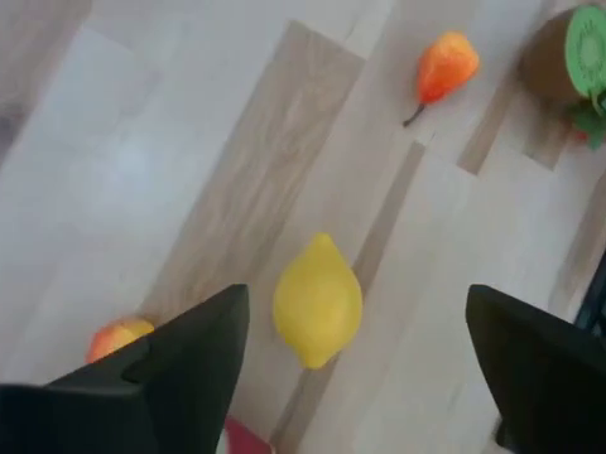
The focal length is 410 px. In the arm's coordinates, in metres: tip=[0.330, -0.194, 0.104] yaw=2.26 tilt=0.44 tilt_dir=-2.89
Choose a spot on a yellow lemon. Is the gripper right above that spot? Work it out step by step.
Yellow lemon: pixel (316, 300)
Going straight down, the gripper lands at: (316, 280)
Offset right in the image: about -0.001 m
Offset up in the image: about -0.009 m
Image right, in the arm's axes = (cos(yaw), sin(yaw)) = (cos(2.26), sin(2.26)) = (-0.636, 0.772)
Image up, in the arm's axes = (-sin(yaw), cos(yaw)) = (-0.772, -0.636)
Move = offset right * image right + offset up * image up = -0.001 * (-0.636, 0.772) + (-0.009) * (-0.772, -0.636) = (0.008, 0.005) m
Goal = tip + move = (0.330, -0.194) + (0.008, 0.005) = (0.338, -0.189) m
Length of the move = sqrt(0.008^2 + 0.005^2) = 0.009 m
Lined up (within 0.02 m)? 0.009 < 0.02, so yes
